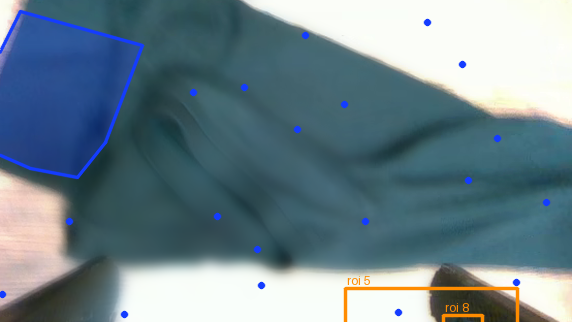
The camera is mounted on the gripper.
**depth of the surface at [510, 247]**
34.8 cm.

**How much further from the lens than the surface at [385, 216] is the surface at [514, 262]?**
6.1 cm.

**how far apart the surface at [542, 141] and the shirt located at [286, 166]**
28.1 cm.

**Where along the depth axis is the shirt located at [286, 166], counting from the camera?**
25.9 cm.

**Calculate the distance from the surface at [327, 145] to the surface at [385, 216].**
8.4 cm.

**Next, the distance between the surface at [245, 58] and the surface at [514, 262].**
34.4 cm.

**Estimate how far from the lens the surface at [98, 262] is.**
8.5 cm.

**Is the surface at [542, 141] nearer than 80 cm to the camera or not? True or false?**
True.

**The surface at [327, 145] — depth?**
27.1 cm.

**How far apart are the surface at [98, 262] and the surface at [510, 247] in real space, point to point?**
38.9 cm.

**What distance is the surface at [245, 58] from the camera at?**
24.0 cm.

